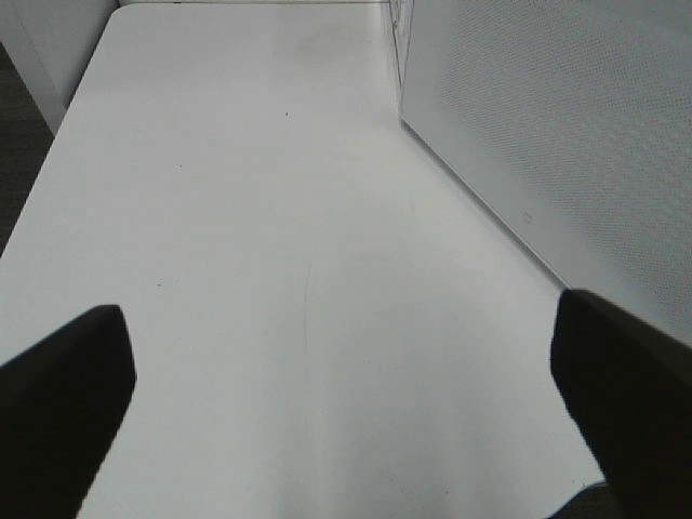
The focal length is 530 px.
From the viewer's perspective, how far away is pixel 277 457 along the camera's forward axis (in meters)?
0.351

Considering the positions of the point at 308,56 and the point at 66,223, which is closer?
the point at 66,223

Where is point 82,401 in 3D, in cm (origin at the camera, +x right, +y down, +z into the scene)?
(-4.9, 3.1, 10.1)

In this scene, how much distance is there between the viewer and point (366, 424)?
36.4 cm

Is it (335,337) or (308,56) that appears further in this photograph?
(308,56)

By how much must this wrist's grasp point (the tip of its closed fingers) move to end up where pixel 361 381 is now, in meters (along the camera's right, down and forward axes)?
(0.013, 0.072, 0.262)

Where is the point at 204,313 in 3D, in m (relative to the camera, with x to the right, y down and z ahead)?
(-0.109, 0.060, 0.418)

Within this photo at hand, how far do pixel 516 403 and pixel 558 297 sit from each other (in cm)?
10.0

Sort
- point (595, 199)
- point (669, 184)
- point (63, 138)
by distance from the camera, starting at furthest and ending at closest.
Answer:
point (63, 138) → point (595, 199) → point (669, 184)

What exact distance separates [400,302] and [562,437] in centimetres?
14.5

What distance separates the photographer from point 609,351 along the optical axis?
3.98 inches

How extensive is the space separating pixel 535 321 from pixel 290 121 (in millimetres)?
313

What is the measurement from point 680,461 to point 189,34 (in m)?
0.691

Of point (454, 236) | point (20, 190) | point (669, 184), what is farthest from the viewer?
point (20, 190)

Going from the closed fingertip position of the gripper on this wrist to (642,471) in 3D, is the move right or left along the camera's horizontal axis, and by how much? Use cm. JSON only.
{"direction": "right", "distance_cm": 5.1}

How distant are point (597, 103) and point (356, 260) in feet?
0.705

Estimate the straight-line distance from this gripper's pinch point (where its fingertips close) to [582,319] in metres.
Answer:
0.052

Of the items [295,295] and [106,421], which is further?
[295,295]

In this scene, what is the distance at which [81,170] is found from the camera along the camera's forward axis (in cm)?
51.5

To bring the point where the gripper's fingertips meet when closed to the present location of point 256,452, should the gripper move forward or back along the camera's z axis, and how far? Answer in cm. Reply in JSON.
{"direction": "forward", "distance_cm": 23.2}

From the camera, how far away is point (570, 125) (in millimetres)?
350

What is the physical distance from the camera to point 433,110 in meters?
0.491

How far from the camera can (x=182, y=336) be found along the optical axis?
0.405 metres

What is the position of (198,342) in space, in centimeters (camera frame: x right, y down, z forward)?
(-10.9, 8.0, 40.2)

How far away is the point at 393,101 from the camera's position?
0.583 metres

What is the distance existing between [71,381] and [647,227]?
0.325 metres

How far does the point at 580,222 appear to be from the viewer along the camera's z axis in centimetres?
37.6
